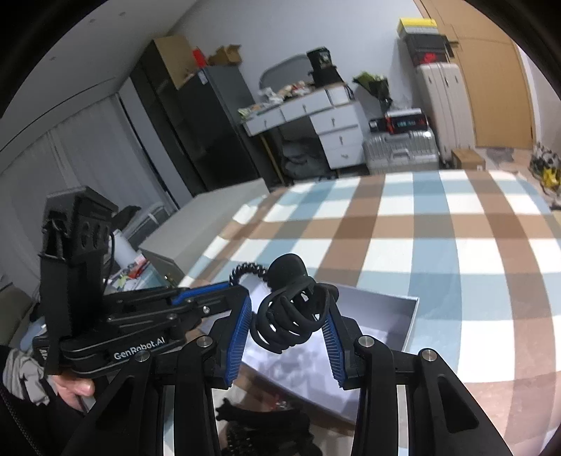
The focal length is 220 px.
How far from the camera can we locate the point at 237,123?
172.2 centimetres

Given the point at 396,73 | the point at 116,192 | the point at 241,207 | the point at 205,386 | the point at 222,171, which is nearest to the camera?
the point at 205,386

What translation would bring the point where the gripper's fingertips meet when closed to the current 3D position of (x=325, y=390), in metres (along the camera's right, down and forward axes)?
(0.033, 0.094, 0.029)

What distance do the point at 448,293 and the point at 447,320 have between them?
0.110ft

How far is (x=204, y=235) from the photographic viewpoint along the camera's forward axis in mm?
485

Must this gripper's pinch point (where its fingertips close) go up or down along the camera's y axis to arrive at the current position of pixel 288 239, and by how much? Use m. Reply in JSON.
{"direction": "up", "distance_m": 0.044}

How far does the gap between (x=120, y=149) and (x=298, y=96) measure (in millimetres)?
2756

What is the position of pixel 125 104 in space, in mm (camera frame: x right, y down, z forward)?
(-2337, -2032, 1979)

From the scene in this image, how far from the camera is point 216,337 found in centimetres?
8.0

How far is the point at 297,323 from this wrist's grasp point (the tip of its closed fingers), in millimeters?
38

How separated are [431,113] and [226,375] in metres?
1.609

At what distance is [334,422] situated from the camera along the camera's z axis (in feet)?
0.430

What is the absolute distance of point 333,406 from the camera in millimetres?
143

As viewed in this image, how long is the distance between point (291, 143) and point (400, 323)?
1.972 metres

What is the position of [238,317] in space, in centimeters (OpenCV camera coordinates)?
(-2.2, 3.4, 9.5)

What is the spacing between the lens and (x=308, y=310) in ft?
0.342

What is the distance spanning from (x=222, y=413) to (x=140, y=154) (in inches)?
137.34

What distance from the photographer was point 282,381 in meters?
0.180

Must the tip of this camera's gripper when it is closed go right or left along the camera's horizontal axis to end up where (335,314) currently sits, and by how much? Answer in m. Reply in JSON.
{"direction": "right", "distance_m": 0.021}

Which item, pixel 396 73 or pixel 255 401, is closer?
pixel 255 401

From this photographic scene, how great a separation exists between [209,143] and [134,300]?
2.206m

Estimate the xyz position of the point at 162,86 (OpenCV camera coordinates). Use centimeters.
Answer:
(-140.5, -179.3, 166.5)

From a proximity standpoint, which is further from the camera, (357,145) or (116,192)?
(116,192)

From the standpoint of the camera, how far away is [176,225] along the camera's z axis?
25.23 inches

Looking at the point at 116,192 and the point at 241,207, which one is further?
the point at 116,192

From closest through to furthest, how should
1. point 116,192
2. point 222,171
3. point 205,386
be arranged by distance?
point 205,386 → point 222,171 → point 116,192

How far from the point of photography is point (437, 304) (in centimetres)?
17.6
